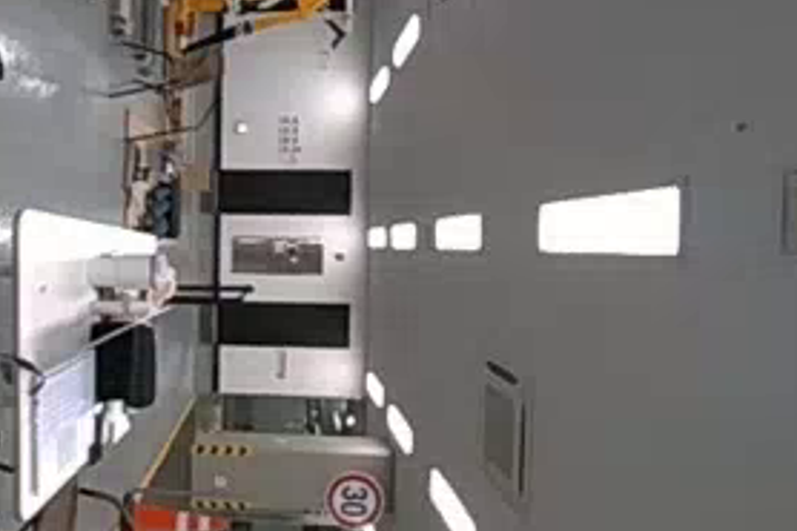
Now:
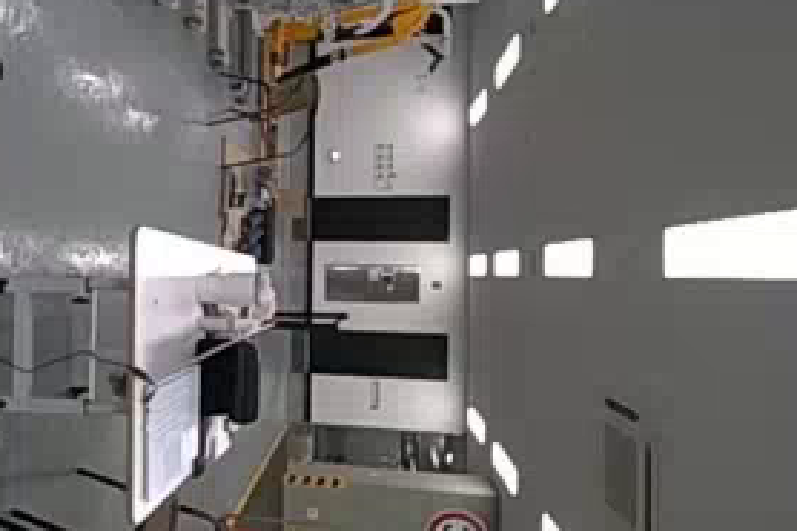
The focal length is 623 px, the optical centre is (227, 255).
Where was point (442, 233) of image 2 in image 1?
[344, 207]
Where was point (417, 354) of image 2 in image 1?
[320, 324]
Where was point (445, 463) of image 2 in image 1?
[347, 426]
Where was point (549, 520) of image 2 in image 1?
[437, 475]
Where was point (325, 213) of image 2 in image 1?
[231, 186]
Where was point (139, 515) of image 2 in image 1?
[29, 509]
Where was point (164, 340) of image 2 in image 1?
[55, 327]
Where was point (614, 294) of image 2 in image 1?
[497, 267]
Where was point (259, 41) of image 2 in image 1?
[163, 10]
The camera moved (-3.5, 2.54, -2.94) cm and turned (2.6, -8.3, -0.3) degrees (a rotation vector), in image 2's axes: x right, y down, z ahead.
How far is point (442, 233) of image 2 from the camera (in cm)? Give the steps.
Same point in image 1: (344, 207)
Lens distortion: small
Without the rotation = (344, 207) rotated by (-2.6, 8.3, 0.3) degrees = (441, 235)
Shift in y = 235 - 233 = 2 px, too small to triangulate
Depth by eye ≈ 902.3 cm
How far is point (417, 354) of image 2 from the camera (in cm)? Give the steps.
Same point in image 1: (320, 324)
Lens distortion: small
Without the rotation = (320, 324) rotated by (-2.6, 8.3, 0.3) degrees = (415, 356)
Shift in x = 415 - 417 = -2 px, too small to triangulate
Depth by eye ≈ 926.5 cm
